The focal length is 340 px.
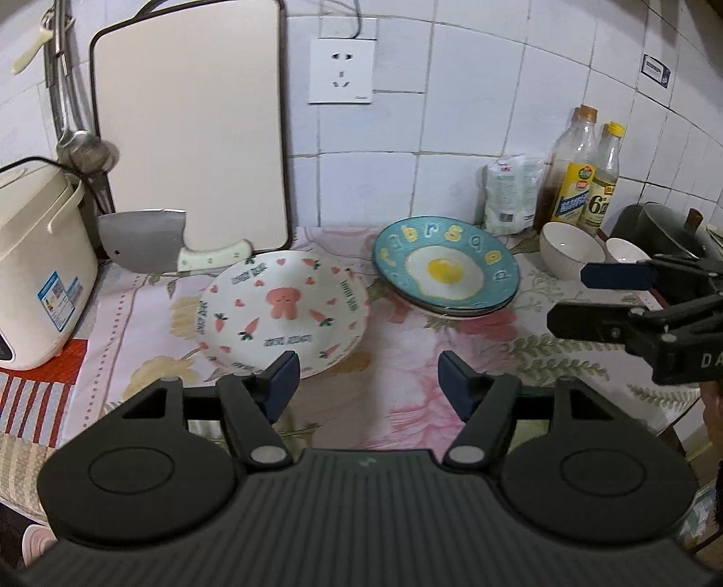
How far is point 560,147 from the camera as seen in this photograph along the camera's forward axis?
49.2 cm

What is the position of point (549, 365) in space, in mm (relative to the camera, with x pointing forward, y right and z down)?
(353, 223, 105)

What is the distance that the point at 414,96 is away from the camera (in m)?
0.427

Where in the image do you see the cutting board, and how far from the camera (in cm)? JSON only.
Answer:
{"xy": [190, 127], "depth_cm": 36.3}

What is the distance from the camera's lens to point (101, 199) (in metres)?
0.383

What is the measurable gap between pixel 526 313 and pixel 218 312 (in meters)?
0.396

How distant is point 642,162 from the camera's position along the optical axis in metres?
0.546

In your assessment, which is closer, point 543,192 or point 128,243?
point 128,243

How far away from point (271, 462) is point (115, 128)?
0.488 metres

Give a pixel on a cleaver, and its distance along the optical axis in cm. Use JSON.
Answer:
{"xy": [149, 242], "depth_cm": 42.1}

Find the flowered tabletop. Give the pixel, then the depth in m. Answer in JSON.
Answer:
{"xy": [407, 361], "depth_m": 0.357}

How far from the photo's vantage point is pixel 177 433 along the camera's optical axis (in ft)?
0.200

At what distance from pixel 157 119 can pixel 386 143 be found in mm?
328

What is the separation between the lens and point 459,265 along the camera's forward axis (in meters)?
0.466

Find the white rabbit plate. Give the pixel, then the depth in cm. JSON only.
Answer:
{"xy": [285, 312], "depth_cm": 39.5}

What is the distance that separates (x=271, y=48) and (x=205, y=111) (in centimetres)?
11.4

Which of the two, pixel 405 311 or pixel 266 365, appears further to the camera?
pixel 405 311

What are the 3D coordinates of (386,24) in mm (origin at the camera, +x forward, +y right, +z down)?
(350, 29, -334)

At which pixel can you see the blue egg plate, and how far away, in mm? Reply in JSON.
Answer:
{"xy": [448, 271], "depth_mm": 455}

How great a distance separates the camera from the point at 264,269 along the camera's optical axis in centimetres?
43.0

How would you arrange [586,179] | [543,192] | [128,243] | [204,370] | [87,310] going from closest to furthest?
[204,370], [87,310], [128,243], [586,179], [543,192]

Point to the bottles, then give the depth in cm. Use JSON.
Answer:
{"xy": [583, 176], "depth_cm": 48.1}

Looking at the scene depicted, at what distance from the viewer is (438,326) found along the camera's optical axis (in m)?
0.398
